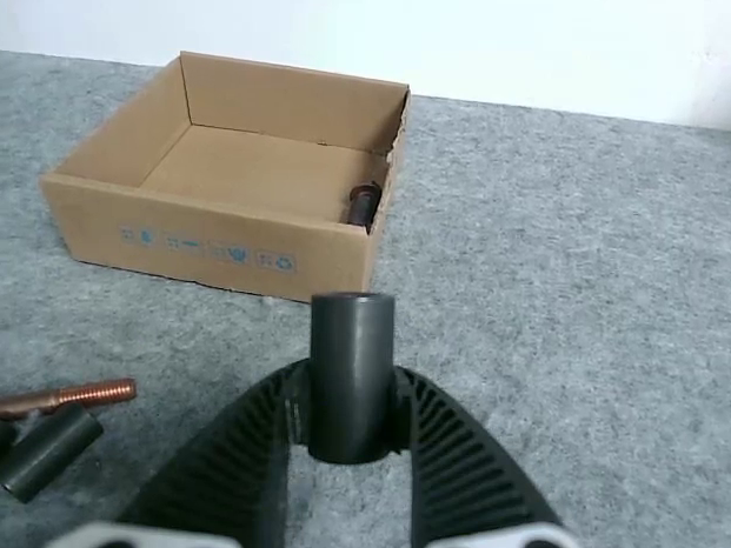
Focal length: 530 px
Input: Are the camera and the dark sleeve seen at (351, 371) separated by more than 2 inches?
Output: Yes
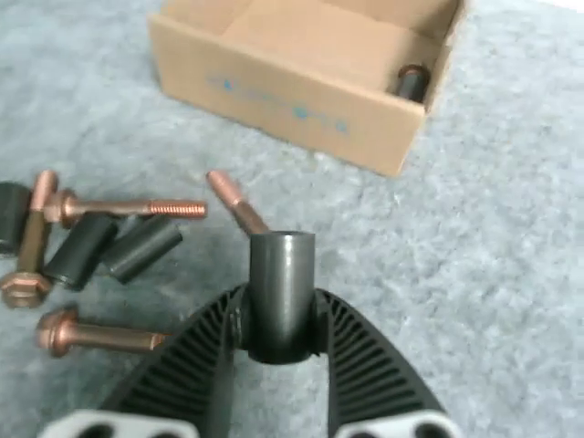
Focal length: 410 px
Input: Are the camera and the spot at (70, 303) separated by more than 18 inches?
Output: No
